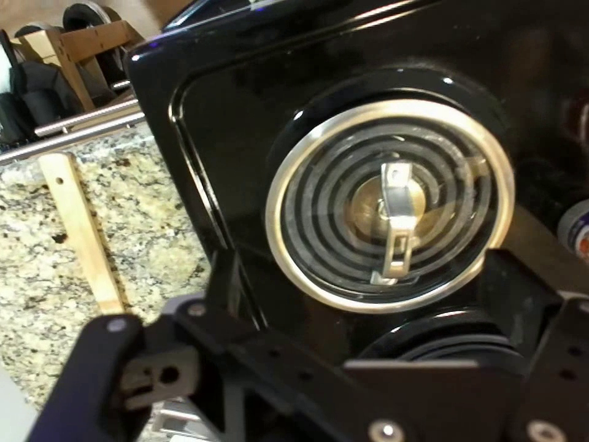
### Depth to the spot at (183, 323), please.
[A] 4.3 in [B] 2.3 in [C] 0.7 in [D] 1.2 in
[A]

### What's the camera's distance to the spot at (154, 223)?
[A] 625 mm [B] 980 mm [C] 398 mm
[C]

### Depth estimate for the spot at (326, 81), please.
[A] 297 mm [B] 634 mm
[A]

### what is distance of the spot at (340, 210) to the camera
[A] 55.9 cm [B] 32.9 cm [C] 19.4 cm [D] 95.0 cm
[B]

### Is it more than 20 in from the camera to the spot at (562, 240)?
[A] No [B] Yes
[A]

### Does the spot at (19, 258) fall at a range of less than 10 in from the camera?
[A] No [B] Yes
[A]

